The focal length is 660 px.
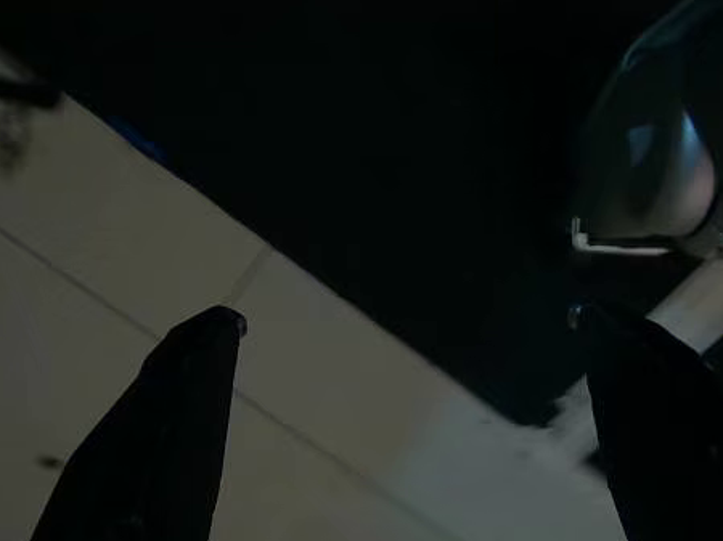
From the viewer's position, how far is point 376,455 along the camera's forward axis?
0.802m

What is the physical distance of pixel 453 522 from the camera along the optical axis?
0.839 m

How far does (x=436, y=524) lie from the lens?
33.23 inches

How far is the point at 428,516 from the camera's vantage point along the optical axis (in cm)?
84.0

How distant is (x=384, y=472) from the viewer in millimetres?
814

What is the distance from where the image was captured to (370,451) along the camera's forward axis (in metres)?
0.800

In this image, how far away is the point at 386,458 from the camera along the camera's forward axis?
802mm

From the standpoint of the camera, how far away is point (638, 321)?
98mm

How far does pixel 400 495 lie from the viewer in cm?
82.9
